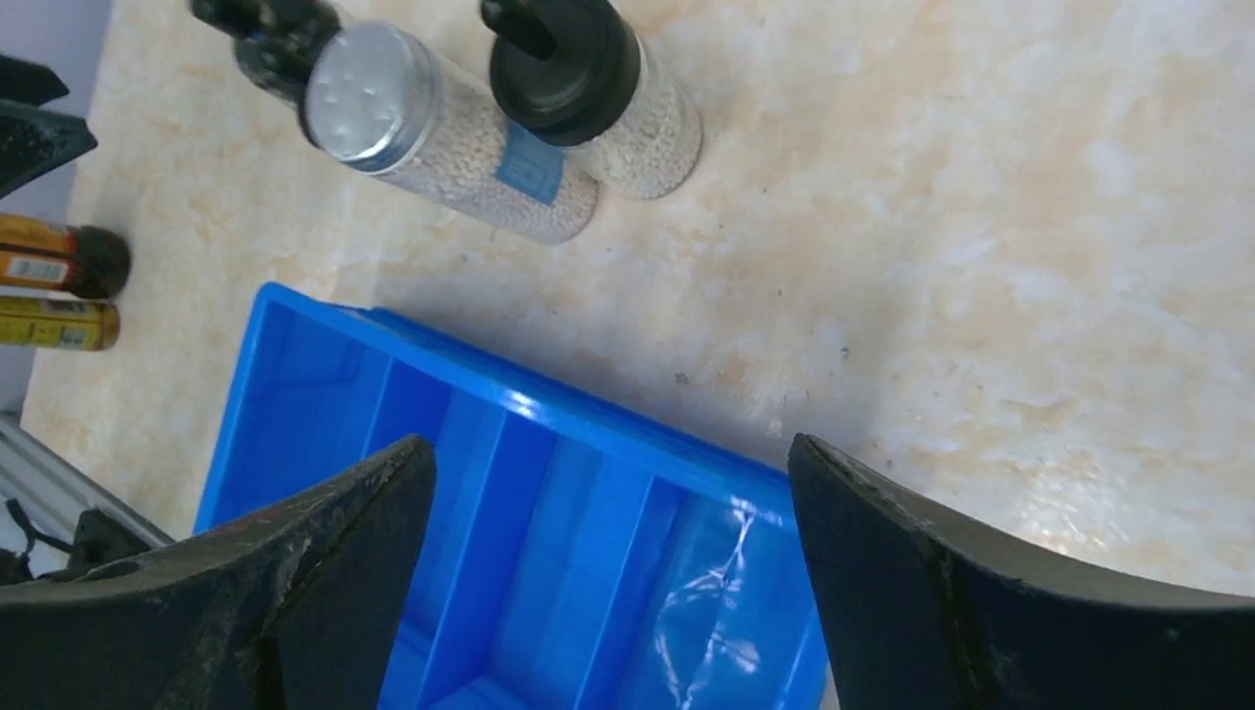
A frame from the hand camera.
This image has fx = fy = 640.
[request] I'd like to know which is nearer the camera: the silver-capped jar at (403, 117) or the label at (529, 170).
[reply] the silver-capped jar
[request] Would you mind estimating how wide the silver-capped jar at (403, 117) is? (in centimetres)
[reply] about 5.4 centimetres
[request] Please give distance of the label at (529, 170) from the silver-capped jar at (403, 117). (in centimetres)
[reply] about 7.7 centimetres
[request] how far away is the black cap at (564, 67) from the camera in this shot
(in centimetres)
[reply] about 25.6 centimetres
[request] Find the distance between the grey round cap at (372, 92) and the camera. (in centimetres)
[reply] about 24.5 centimetres
